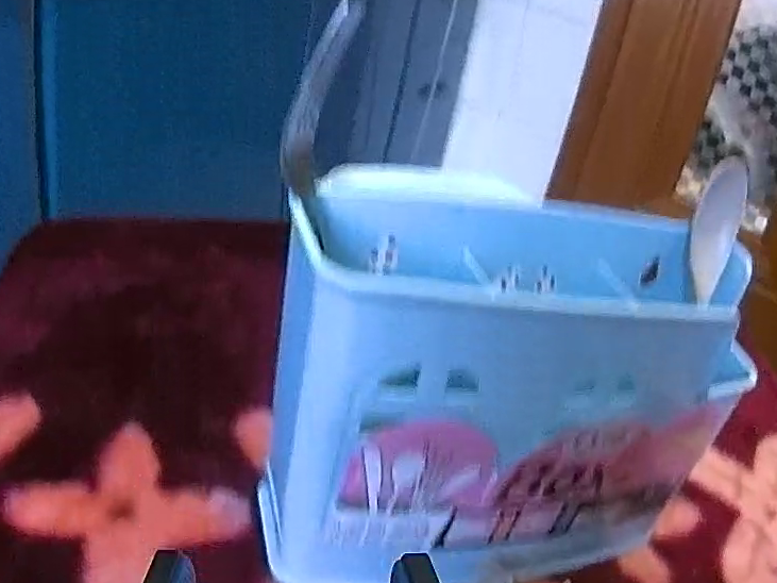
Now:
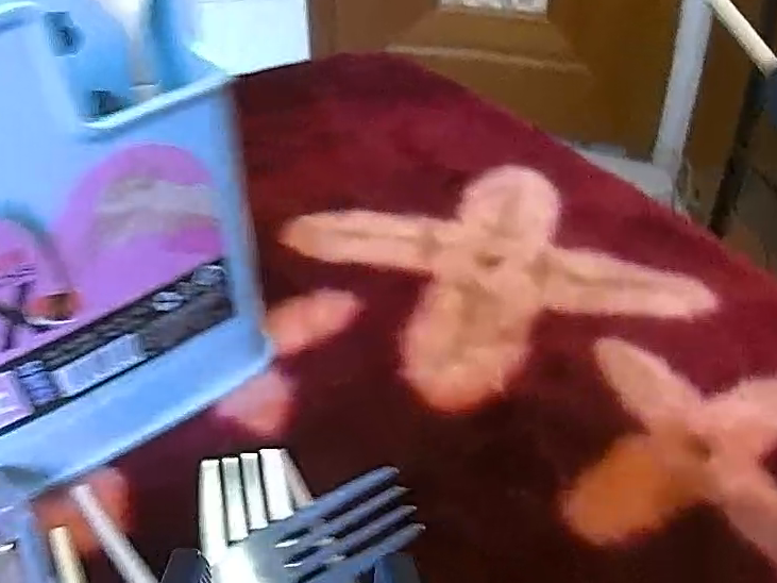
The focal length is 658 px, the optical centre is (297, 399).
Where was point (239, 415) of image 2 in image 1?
[636, 573]
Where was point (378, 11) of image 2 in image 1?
[622, 178]
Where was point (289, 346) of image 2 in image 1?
[659, 532]
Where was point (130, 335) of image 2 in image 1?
[622, 504]
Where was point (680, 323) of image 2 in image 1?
out of view
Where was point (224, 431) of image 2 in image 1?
[629, 581]
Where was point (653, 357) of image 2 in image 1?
out of view
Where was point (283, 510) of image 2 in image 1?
out of view
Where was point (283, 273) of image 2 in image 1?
hidden
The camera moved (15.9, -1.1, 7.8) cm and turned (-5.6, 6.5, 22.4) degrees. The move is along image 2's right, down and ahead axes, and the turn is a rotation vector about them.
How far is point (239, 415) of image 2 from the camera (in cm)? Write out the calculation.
Match in image 1: (636, 573)
Lens distortion: too large to triangulate
Estimated depth ≈ 21.0 cm
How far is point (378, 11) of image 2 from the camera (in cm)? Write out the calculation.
Match in image 1: (622, 178)
Lens distortion: too large to triangulate
Estimated depth ≈ 130.7 cm
